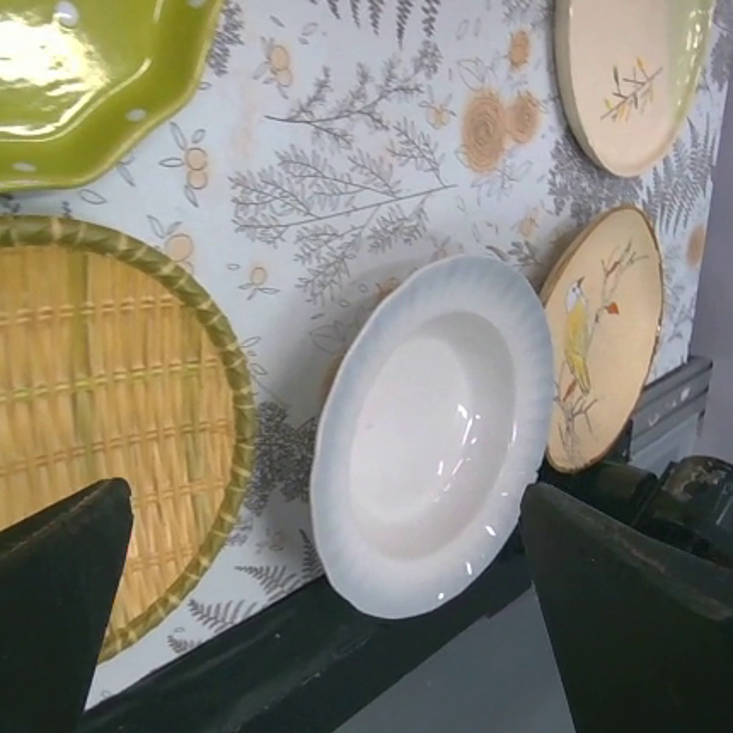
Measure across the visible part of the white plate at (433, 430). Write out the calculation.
Actual size: about 20.3 cm
Edge pixels: (372, 615), (491, 259)
Size in pixels = sqrt((491 - 372)^2 + (615 - 259)^2) = 375 px
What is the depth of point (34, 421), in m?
0.247
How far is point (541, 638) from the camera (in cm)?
62.8
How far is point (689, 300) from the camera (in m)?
0.666
